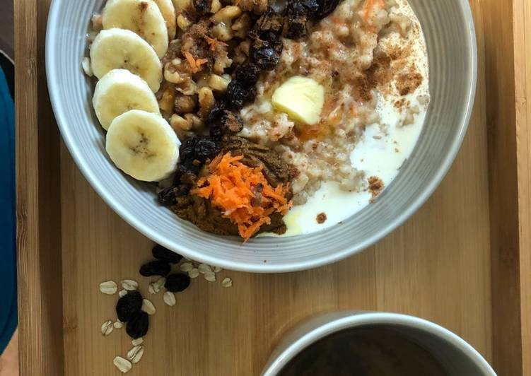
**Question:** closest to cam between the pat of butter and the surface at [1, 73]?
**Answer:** The pat of butter is closest.

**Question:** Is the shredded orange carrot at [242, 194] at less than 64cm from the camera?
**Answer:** Yes

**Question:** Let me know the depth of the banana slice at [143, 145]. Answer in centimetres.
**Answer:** That's 30.9cm.

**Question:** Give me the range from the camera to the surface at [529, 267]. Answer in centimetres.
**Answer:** Somewhere near 32.3cm.

